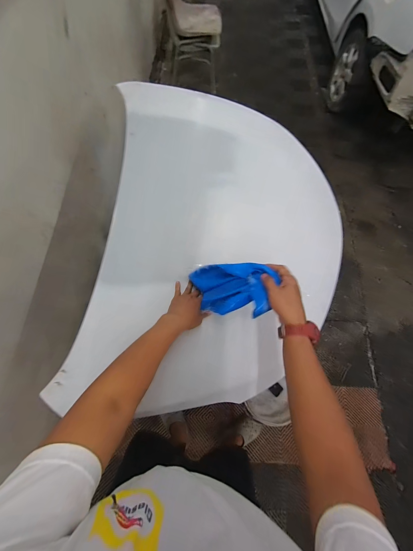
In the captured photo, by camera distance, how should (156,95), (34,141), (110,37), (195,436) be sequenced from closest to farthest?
(34,141) < (156,95) < (195,436) < (110,37)

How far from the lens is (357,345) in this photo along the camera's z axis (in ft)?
4.774

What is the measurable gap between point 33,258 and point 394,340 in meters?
2.152

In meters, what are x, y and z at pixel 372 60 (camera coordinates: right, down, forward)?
(1.274, -1.648, 1.764)

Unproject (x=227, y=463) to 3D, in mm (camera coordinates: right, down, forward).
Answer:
(104, 929, 1136)

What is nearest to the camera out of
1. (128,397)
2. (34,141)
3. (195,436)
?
(128,397)

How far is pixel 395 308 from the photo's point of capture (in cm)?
159.2

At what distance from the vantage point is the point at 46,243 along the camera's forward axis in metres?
0.974

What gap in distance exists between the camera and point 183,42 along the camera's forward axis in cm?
193.1

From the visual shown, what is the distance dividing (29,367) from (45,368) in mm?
96

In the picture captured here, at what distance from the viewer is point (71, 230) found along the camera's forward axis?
1131mm

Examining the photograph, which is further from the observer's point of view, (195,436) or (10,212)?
(195,436)

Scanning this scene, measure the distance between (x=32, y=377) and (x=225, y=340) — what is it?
0.827m

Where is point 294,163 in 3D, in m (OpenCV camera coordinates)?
(0.380, -0.484, 0.996)

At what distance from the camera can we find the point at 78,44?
1.134 m

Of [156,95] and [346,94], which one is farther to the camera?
[346,94]

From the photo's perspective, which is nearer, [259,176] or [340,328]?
[259,176]

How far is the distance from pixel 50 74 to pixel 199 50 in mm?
1570

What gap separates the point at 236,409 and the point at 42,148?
59.43 inches

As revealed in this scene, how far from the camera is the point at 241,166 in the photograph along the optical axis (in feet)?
3.413

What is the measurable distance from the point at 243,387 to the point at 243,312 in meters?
0.208

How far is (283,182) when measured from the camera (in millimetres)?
991

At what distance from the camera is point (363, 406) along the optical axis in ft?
4.363
